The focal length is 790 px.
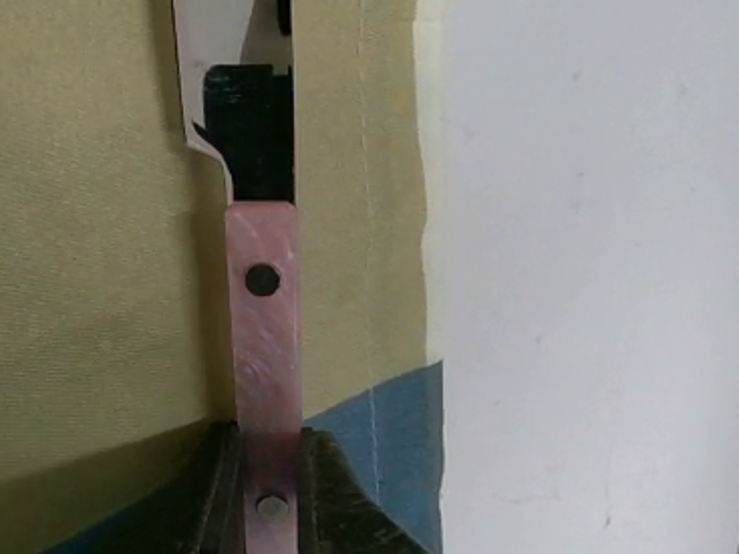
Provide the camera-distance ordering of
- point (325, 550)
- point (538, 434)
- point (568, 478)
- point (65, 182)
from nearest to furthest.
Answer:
point (325, 550) < point (65, 182) < point (538, 434) < point (568, 478)

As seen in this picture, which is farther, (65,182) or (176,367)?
(176,367)

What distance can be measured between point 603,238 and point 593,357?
0.040m

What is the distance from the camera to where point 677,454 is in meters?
0.343

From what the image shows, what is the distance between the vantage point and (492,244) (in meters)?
0.197

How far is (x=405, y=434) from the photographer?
182 mm

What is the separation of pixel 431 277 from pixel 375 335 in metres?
0.022

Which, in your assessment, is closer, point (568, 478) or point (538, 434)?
point (538, 434)

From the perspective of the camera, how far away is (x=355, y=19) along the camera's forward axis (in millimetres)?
145

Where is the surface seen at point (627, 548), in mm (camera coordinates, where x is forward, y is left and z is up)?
(326, -107, -113)

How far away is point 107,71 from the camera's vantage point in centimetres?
11.1

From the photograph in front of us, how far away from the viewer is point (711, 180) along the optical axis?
0.298 meters

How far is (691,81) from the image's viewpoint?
10.46 inches

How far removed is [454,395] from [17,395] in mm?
117

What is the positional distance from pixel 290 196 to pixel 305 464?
0.042 metres

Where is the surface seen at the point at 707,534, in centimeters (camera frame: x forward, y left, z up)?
(40.7, -17.4, -13.3)

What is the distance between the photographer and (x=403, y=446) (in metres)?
0.183

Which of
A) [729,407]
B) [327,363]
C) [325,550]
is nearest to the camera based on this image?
[325,550]

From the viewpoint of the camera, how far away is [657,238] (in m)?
0.273

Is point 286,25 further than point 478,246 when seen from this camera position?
No

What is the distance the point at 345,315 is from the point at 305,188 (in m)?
0.029

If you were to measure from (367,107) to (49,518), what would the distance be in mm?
92

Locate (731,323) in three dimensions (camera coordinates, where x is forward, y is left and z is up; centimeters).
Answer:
(35.5, -15.8, -2.1)
